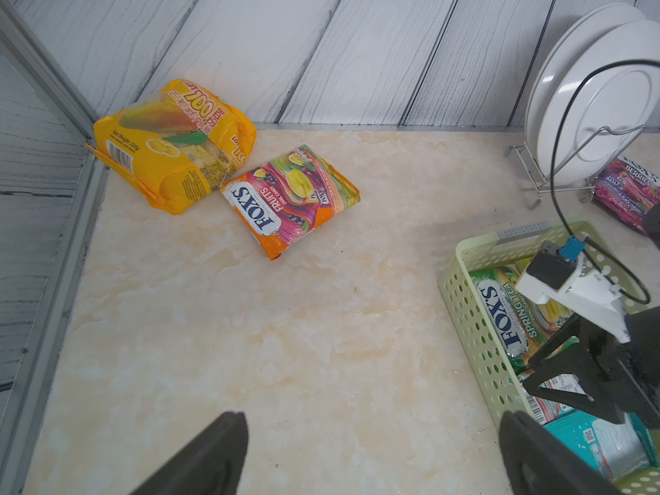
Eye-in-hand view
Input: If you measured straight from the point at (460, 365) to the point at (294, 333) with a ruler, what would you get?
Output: 20.6 centimetres
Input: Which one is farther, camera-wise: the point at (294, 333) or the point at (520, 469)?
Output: the point at (294, 333)
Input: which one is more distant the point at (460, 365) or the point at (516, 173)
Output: the point at (516, 173)
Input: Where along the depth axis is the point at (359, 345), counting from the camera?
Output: 32.7 centimetres
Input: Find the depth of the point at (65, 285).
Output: 37.4 centimetres
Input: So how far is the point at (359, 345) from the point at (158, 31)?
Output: 45.7 centimetres
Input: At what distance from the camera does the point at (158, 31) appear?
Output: 40.5 centimetres
